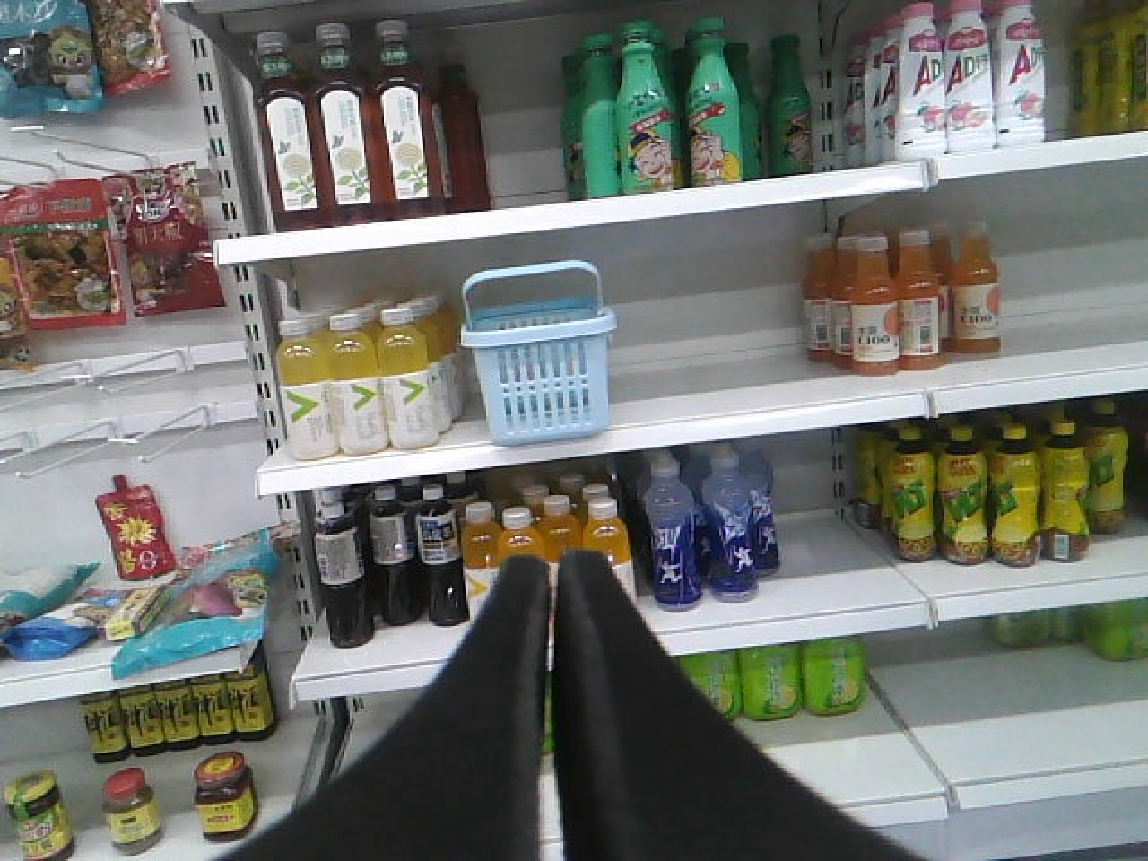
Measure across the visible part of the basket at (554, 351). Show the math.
True size ≈ 16.4 cm
Opposite edges: (474, 361), (608, 345)
Apparent size = √((608 - 474)² + (361 - 345)²) = 135 px
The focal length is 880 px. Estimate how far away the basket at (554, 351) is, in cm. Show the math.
Distance = focal length · true size / apparent size = 880 · 16.4 / 135 = 106.9 cm
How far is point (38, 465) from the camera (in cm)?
144.9
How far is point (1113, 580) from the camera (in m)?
1.206
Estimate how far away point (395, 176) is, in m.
1.104
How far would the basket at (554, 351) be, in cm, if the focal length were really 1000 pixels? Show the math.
Distance = focal length · true size / apparent size = 1000 · 16.4 / 135 = 121.5 cm
